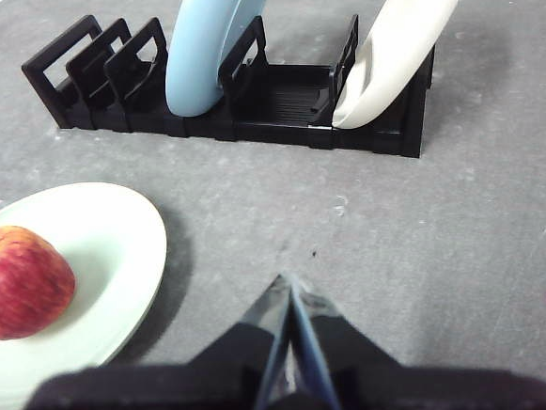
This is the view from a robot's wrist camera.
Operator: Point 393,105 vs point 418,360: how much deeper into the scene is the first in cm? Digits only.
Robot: 9.7
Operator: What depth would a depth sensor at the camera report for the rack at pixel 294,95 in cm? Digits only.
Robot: 45.4
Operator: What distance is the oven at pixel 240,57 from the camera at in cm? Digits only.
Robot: not in this picture
